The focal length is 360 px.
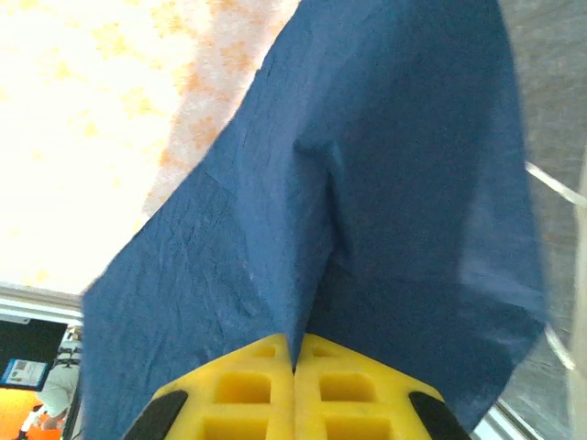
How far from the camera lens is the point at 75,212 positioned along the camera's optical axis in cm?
62.2

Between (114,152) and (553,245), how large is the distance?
657mm

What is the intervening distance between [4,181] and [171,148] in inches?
10.41

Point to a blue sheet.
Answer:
(368, 183)

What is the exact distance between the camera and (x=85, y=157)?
59.6 cm

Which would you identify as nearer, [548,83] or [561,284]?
[561,284]

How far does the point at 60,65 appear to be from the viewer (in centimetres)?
54.1

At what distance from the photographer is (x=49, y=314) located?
0.64 metres

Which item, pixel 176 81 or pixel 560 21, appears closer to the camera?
pixel 560 21

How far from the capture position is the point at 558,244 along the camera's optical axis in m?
0.41

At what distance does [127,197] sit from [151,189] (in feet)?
0.14

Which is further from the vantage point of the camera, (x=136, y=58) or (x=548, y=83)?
(x=136, y=58)

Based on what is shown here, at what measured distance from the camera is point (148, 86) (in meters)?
0.59

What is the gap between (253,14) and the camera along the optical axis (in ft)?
1.99

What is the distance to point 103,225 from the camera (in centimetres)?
64.5

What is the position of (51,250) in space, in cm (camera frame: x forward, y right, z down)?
(63.1, -43.6, 6.0)

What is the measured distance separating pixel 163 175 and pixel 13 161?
0.23 meters

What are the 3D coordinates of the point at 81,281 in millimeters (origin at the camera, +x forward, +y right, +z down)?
(669, -406, 122)
